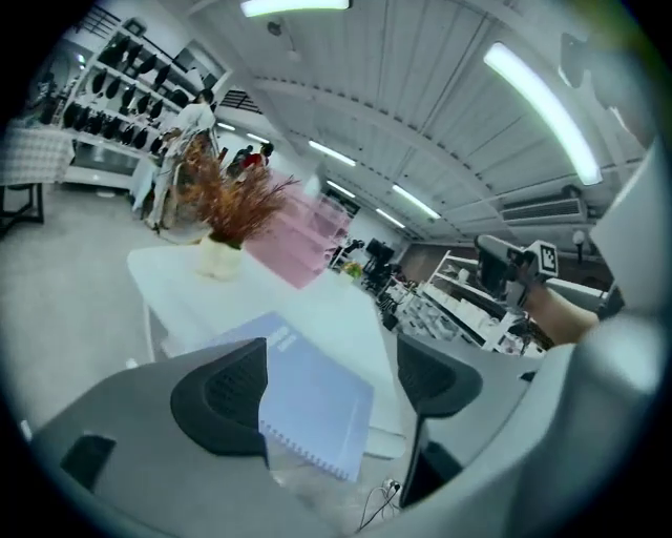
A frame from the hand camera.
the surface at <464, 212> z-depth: 2.95 meters
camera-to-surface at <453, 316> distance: 2.18 meters
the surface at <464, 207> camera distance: 2.65 meters
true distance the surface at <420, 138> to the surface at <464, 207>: 1.75 meters
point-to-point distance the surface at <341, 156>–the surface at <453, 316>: 4.05 meters
